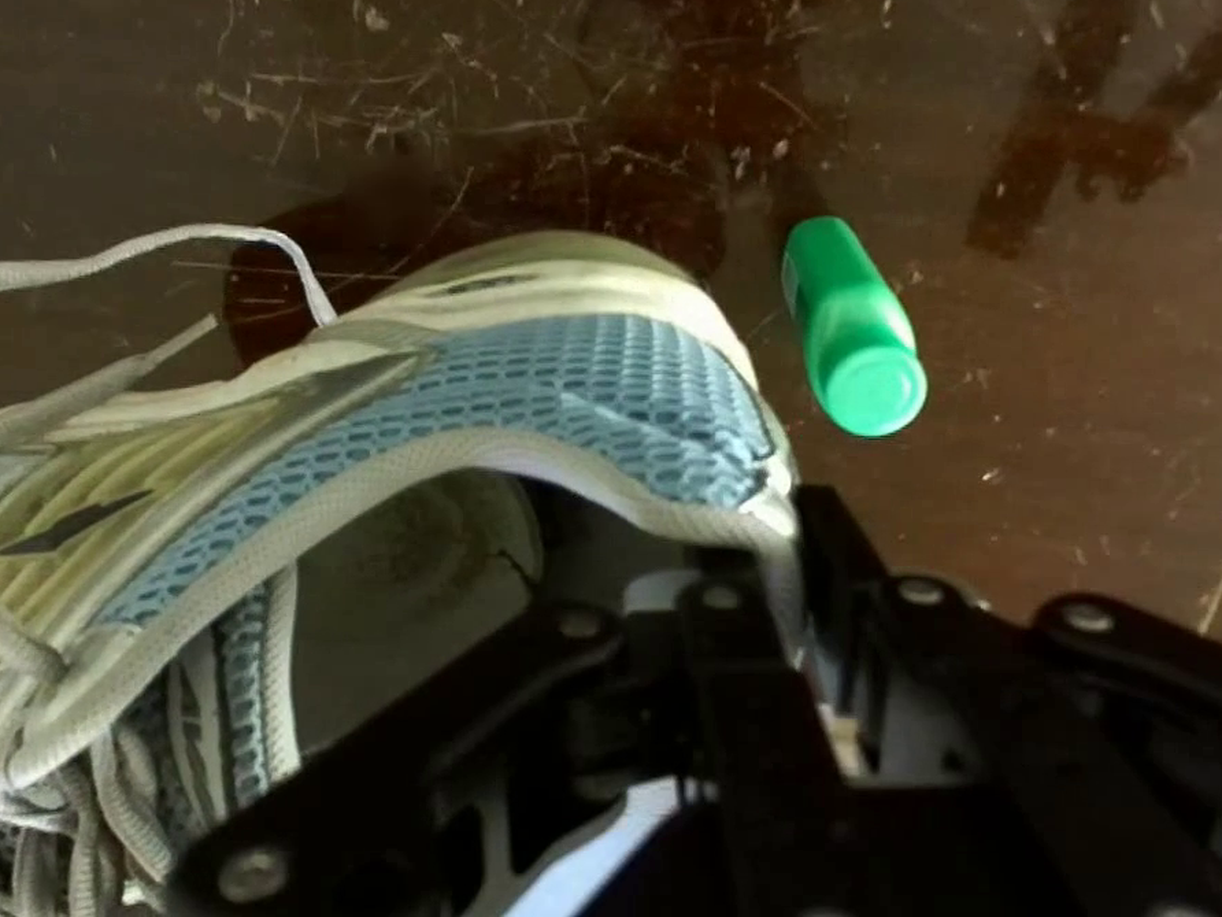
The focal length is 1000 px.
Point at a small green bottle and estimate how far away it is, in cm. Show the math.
Position in the image: (858, 333)
Edges: (801, 341), (905, 311)
Size in pixels = sqrt((905 - 801)^2 + (341 - 311)^2) = 108 px
Physical size ≈ 2.6 cm
Depth = focal length * physical size / size in pixels = 1000 * 2.6 / 108 = 24.1 cm
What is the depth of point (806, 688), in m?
0.100
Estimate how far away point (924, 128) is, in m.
0.291
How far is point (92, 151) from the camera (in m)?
0.317
